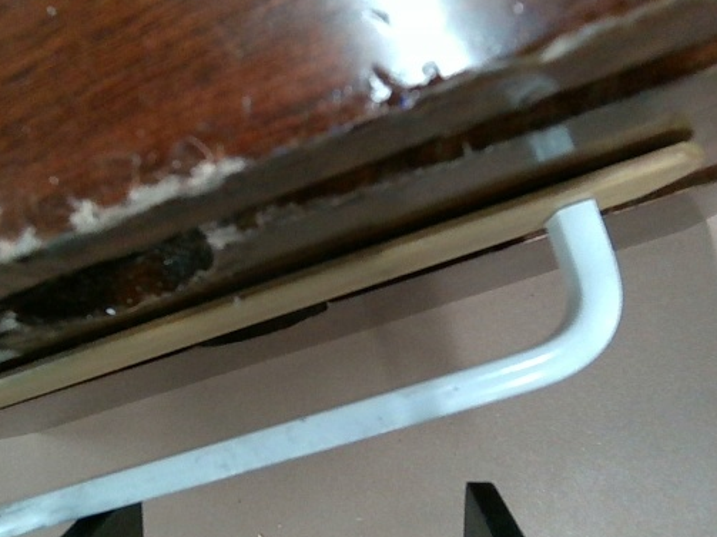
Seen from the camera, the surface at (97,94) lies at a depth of 61 millimetres.
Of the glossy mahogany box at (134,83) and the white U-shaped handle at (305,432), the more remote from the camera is the white U-shaped handle.
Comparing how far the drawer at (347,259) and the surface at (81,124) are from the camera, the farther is the drawer at (347,259).
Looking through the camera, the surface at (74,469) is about 280 millimetres away.
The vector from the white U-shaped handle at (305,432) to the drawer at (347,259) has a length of 35 millimetres.
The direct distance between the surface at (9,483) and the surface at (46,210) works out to 299 millimetres.
